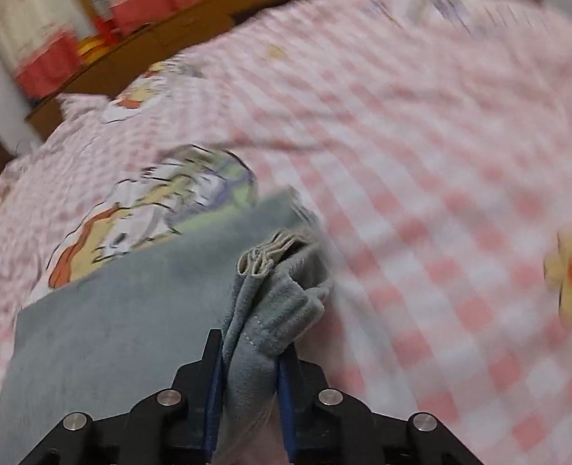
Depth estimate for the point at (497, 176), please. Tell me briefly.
It's roughly 18 centimeters from the lens.
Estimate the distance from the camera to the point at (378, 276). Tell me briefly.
Close to 18 centimeters.
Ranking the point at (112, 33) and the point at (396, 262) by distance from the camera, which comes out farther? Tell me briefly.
The point at (112, 33) is deeper.
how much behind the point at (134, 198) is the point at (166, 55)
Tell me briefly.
Roughly 145 centimeters.
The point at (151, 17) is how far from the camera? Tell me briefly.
182 centimeters from the camera.
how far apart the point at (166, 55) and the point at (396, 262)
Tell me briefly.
It's about 225 centimeters.
